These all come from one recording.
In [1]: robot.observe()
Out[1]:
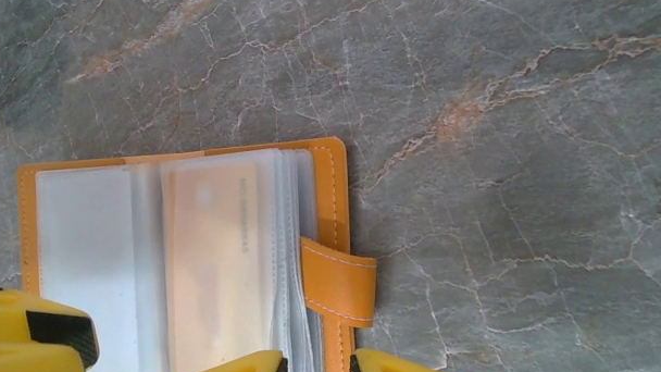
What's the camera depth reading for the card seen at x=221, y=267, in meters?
The distance from the camera to the card seen at x=221, y=267 is 0.153 m.
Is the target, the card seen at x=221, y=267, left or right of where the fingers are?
Measured against the claw, the card seen at x=221, y=267 lies left.
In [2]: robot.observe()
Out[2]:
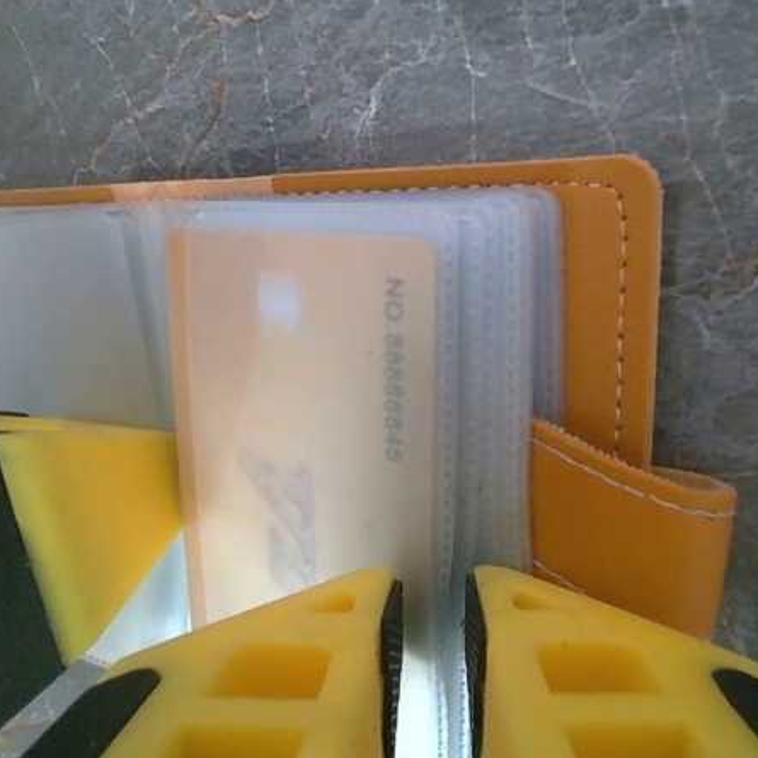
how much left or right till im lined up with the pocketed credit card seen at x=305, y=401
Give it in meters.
The lateral shift required before the jaws line up with the pocketed credit card seen at x=305, y=401 is 0.019 m left.
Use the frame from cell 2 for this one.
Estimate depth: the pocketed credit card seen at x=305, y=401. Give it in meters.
The pocketed credit card seen at x=305, y=401 has a depth from the camera of 0.097 m.
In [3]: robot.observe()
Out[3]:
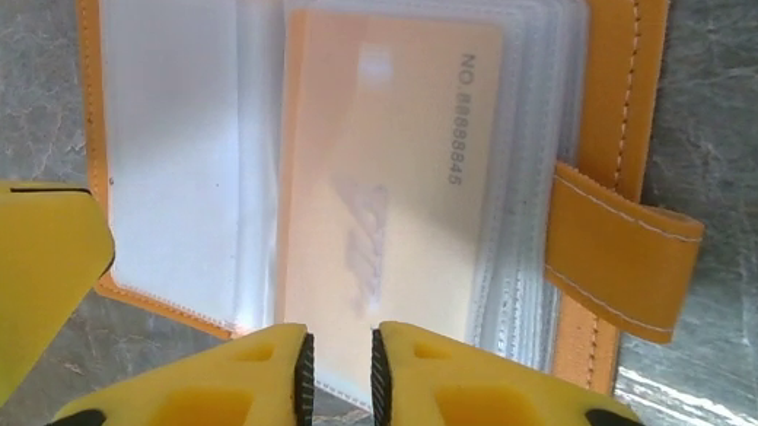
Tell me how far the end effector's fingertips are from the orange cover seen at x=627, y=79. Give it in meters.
Distance from the fingertips to the orange cover seen at x=627, y=79: 0.067 m.
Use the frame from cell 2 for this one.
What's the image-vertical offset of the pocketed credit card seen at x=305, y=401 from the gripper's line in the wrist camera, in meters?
To line the gripper up with the pocketed credit card seen at x=305, y=401 in its own frame, it must move 0.023 m up.
